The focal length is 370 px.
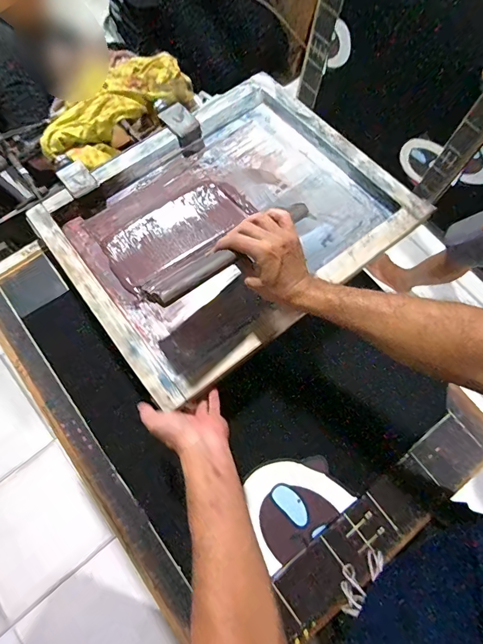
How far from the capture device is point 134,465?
60.6 centimetres

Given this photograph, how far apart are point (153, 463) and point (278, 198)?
0.528 m

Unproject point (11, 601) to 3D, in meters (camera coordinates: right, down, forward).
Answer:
(-0.757, 0.922, 1.204)

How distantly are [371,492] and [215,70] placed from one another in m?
1.909

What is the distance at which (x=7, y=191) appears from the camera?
109.0 cm

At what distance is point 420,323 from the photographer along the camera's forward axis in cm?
39.3

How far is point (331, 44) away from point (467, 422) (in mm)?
1475

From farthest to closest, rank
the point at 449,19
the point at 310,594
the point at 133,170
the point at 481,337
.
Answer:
the point at 449,19, the point at 133,170, the point at 310,594, the point at 481,337

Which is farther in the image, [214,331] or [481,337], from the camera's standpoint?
[214,331]

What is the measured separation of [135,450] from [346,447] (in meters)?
0.358

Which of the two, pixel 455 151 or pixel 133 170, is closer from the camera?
pixel 133 170

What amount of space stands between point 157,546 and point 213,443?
10.20 inches

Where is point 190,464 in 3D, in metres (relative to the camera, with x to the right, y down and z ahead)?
(-0.058, 0.160, 0.412)

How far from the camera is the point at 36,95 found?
1187 mm

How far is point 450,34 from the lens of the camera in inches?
48.23

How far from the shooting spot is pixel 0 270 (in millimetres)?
700

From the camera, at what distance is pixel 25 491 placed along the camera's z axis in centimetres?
132.4

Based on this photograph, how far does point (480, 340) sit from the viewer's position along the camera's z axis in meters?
0.347

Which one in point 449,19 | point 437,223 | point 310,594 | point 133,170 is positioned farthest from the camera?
point 437,223

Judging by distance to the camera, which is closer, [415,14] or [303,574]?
[303,574]

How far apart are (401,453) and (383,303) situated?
329 millimetres

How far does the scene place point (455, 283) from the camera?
148.1cm

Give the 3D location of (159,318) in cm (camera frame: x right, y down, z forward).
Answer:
(-13.9, -0.7, 62.0)
